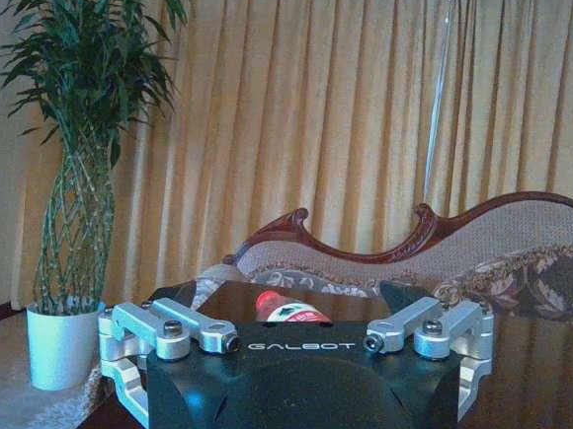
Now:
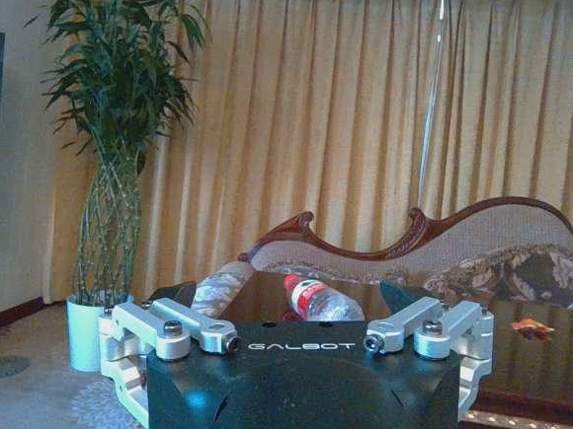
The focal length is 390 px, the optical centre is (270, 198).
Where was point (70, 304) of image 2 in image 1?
[30, 313]
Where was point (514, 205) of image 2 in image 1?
[535, 201]
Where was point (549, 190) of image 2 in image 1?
[568, 186]
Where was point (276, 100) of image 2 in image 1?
[267, 86]
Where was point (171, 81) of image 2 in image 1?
[147, 60]
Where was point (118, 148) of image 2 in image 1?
[86, 135]
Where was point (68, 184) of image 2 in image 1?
[39, 179]
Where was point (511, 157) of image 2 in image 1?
[525, 149]
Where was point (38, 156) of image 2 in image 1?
[3, 147]
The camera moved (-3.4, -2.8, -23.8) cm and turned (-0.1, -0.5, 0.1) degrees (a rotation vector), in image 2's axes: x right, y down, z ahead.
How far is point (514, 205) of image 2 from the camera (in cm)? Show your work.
Same point in image 1: (535, 201)
Lens distortion: small
Without the rotation = (535, 201) rotated by (0.1, 0.5, -0.1) degrees = (540, 200)
Shift in x = 540 − 514 = 26 px
Pixels from centre = 540 − 270 = 270 px
Depth = (focal length × move right − pixels from centre × move ahead) ÷ shift = (390 × (-3.4) − 270 × (-23.8)) ÷ 26 = (-1326 − (-6426)) ÷ 26 = 5100 ÷ 26 = 196.2 cm
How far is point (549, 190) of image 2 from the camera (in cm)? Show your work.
Same point in image 1: (568, 186)
Lens distortion: small
Without the rotation = (568, 186) rotated by (0.1, 0.5, -0.1) degrees = (573, 185)
Shift in x = 573 − 549 = 24 px
Pixels from centre = 573 − 270 = 303 px
Depth = (focal length × move right − pixels from centre × move ahead) ÷ shift = (390 × (-3.4) − 303 × (-23.8)) ÷ 24 = (-1326 − (-7211.4)) ÷ 24 = 5885.4 ÷ 24 = 245.2 cm
